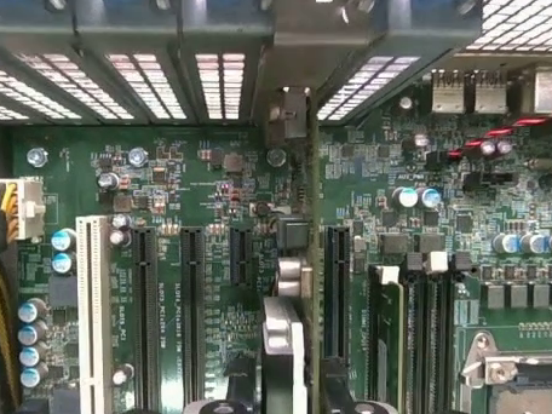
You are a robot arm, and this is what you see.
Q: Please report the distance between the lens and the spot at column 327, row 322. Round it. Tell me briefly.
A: 20 cm from the camera.
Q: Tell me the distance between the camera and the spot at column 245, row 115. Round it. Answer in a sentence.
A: Its depth is about 18 cm.
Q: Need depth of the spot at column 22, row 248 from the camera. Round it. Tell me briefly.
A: Roughly 20 cm.
